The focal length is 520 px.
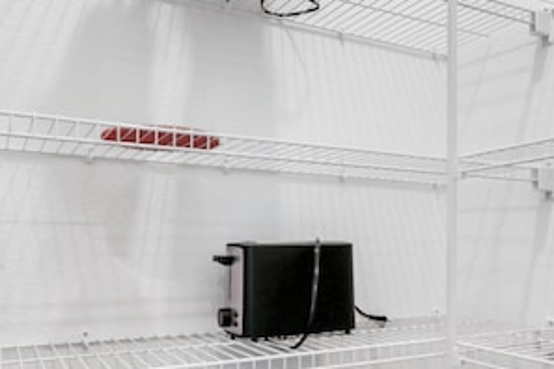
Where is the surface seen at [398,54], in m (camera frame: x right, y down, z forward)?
(0.33, -0.35, 1.43)

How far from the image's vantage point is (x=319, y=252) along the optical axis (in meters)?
1.05

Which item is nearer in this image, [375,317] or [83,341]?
[83,341]

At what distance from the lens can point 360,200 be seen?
4.34ft

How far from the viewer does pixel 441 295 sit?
1.40 meters

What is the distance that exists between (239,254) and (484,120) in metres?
0.78

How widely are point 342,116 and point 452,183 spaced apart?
1.24 feet

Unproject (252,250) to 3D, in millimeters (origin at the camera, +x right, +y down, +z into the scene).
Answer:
(-42, 129, 998)

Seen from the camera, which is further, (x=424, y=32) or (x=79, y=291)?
(x=424, y=32)

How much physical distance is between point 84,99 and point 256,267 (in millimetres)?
456

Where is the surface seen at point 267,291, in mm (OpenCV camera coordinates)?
(-14, 209, 1001)

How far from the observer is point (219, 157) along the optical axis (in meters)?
1.15

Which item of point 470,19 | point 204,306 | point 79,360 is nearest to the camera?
point 79,360

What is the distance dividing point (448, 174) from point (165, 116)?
599 millimetres

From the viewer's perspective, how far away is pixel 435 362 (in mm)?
1355

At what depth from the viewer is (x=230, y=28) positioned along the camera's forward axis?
1218 millimetres

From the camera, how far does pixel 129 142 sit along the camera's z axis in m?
0.93

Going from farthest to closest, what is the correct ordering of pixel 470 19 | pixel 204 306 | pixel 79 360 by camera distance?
pixel 470 19 → pixel 204 306 → pixel 79 360

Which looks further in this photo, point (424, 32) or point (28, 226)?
point (424, 32)

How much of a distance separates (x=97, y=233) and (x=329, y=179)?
539mm

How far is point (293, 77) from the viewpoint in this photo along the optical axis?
4.19 feet

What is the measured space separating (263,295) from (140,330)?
0.26m

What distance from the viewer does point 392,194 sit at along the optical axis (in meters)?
1.37
